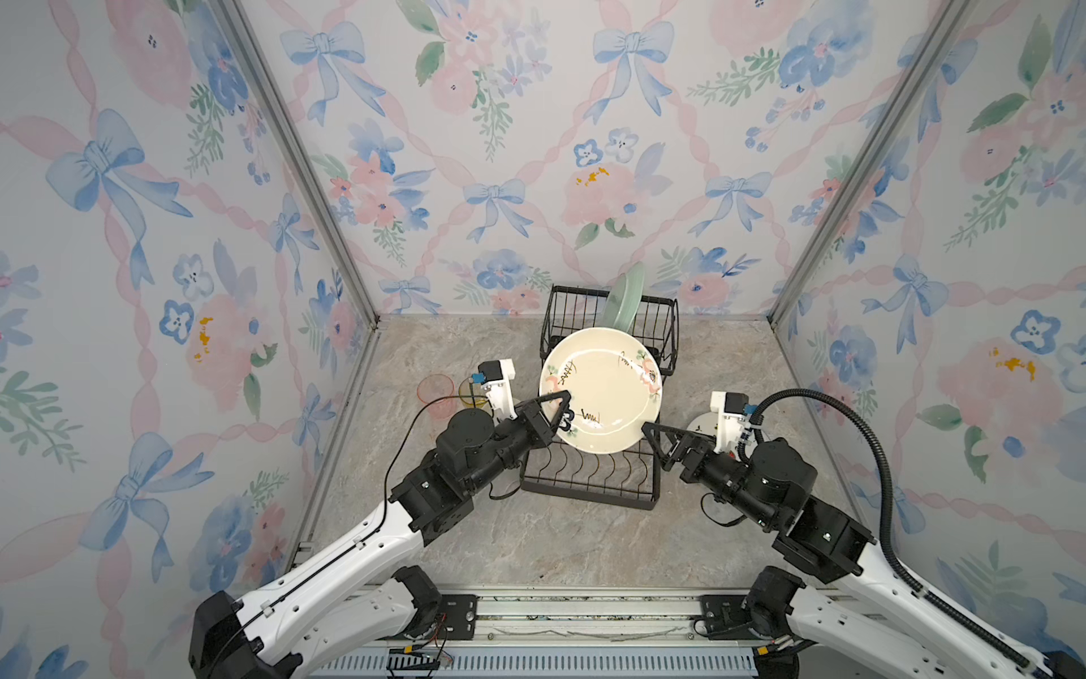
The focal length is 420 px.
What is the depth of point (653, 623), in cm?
75.6
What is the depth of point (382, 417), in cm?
102.1
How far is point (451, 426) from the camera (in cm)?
51.2
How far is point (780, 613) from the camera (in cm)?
63.6
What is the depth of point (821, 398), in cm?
50.2
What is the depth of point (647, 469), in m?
0.912
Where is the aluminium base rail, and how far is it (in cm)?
(660, 635), 73.8 cm
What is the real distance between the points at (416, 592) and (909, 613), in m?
0.630
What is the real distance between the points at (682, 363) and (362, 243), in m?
0.894
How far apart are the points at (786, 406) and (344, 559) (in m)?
1.005
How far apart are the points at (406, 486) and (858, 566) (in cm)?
54.0
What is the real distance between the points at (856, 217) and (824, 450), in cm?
54.5
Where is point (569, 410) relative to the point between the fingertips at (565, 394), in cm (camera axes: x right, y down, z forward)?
0.6, 2.4, -0.7
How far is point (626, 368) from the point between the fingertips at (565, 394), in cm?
10.7
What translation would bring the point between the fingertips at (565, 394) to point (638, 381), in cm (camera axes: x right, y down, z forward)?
11.9, -2.0, 1.1
